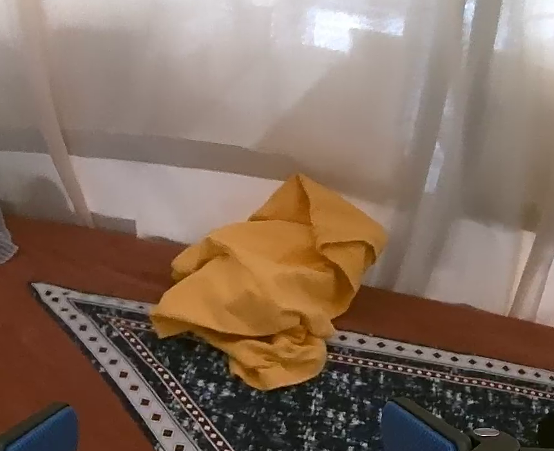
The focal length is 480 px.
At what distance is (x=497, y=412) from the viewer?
45.3 centimetres

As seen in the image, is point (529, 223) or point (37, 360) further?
point (529, 223)

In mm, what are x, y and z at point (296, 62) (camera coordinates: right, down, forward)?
(23, -180, 515)

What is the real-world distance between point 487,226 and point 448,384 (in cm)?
20.4

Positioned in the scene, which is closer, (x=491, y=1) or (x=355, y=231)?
(x=491, y=1)

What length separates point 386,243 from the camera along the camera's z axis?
1.927 feet

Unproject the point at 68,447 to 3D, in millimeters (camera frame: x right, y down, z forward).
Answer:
(-57, 60, 115)

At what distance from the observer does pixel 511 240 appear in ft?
1.880

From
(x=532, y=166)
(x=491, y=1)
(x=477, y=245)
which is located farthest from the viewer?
(x=477, y=245)

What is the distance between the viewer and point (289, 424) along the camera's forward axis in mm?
423

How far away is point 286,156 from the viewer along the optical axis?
0.578 meters

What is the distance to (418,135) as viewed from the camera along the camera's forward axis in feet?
1.730

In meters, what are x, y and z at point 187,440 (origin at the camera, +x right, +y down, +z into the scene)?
(-0.078, 0.189, 0.394)

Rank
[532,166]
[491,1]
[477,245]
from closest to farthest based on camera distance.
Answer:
[491,1]
[532,166]
[477,245]

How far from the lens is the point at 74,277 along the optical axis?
1.869 ft

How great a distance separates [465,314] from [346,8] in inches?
15.87

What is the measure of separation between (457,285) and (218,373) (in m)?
0.345

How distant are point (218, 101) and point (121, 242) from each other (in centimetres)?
24.7

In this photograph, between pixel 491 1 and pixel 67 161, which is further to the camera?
pixel 67 161

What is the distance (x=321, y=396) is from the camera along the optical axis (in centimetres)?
45.5

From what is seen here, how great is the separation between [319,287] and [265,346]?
0.326ft

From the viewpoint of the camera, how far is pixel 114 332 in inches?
19.46

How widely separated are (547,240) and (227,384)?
1.430 feet
